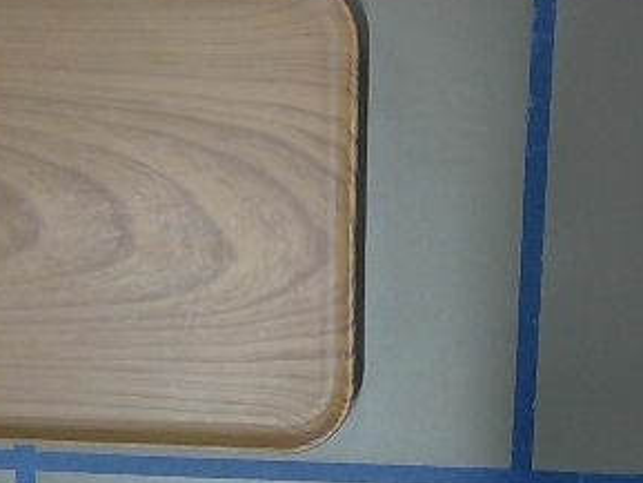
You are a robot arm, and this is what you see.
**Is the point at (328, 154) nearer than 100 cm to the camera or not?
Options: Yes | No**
Yes

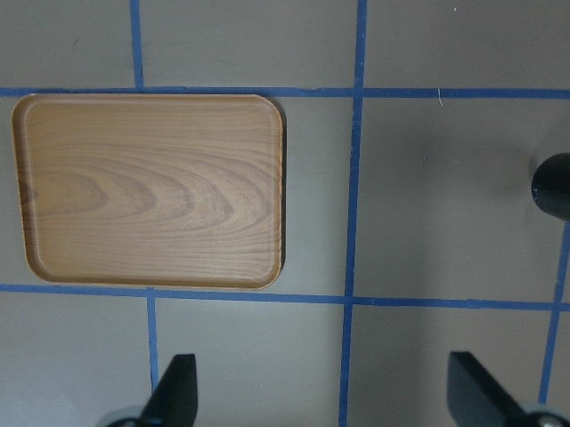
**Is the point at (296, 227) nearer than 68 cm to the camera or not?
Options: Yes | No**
Yes

